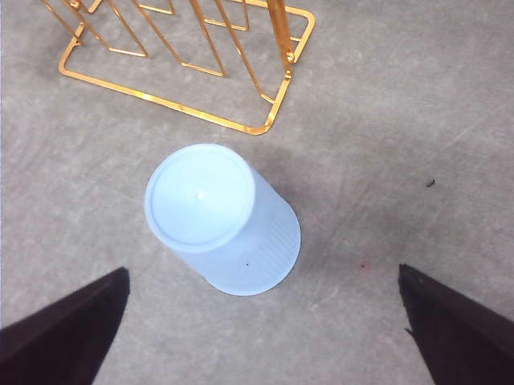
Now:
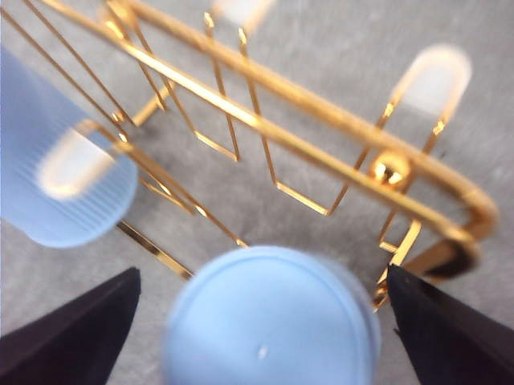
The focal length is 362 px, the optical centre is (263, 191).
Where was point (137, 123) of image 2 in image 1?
[92, 12]
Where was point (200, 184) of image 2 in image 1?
[150, 39]
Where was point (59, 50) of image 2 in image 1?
out of view
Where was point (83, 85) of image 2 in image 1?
out of view
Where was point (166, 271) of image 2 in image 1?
[137, 102]
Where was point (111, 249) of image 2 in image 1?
[92, 99]
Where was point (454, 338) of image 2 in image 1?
on the gripper
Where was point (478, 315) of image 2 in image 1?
on the gripper
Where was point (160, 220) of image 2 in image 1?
[124, 71]
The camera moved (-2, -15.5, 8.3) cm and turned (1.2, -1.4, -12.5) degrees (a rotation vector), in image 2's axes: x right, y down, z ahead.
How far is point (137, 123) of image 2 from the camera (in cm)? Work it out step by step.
Same point in image 1: (92, 12)
Lens distortion: small
With the camera's turn undone = (92, 12) rotated by (-1.2, 1.4, 12.5) degrees = (145, -8)
Disparity in y = -8 - 123 = -131 px
Pixels from centre = -8 - 191 = -199 px
Depth = (focal length * move down - pixels from centre * move ahead) / disparity = (362 * (-15.5) - (-199) * 8.3) / (-131) = (-5611 - (-1651.7)) / (-131) = -3959.3 / (-131) = 30.2 cm
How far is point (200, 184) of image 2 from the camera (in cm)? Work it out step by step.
Same point in image 1: (150, 39)
Lens distortion: small
With the camera's turn undone = (150, 39) rotated by (-1.2, 1.4, 12.5) degrees = (195, 29)
Disparity in y = 29 - 184 = -155 px
Pixels from centre = 29 - 191 = -162 px
Depth = (focal length * move down - pixels from centre * move ahead) / disparity = (362 * (-15.5) - (-162) * 8.3) / (-155) = (-5611 - (-1344.6)) / (-155) = -4266.4 / (-155) = 27.5 cm
